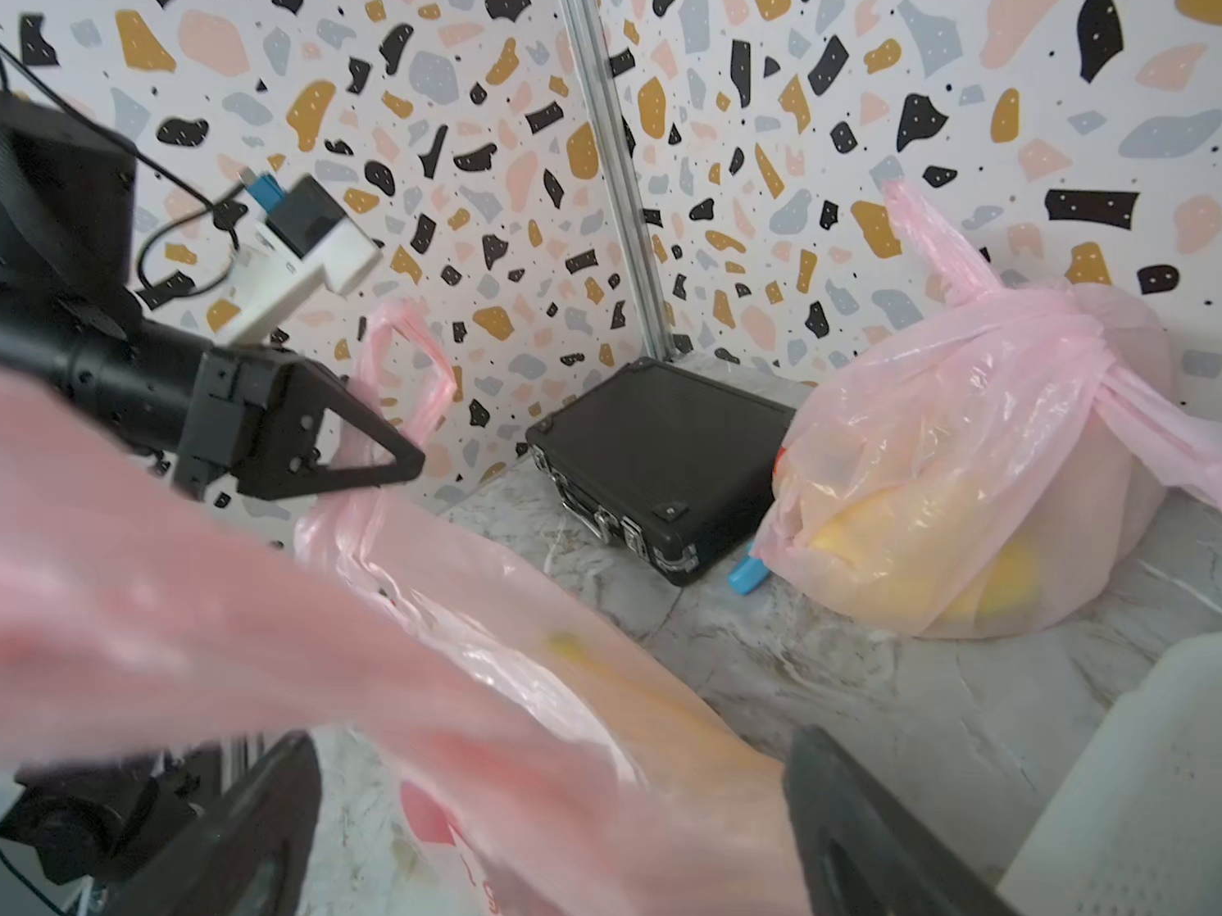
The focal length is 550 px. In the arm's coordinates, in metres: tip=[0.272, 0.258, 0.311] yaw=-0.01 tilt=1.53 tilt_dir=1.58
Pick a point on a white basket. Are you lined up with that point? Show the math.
White basket: pixel (1192, 834)
Spot straight below the gripper: below the image
Error right in the image ≈ 0.210 m
Error up in the image ≈ 0.073 m
Image right, in the arm's axes = (cos(yaw), sin(yaw)) = (cos(-0.01), sin(-0.01)) = (1.000, -0.010)
Image up, in the arm's axes = (-sin(yaw), cos(yaw)) = (0.010, 1.000)
Move = error right × image right + error up × image up = 0.210 × (1.000, -0.010) + 0.073 × (0.010, 1.000) = (0.211, 0.071) m
New position = tip + move = (0.272, 0.258) + (0.211, 0.071) = (0.483, 0.329) m
Distance to move = √(0.211² + 0.071²) = 0.223 m
Lined up (within 0.02 m)? 0.223 ≥ 0.02, so no
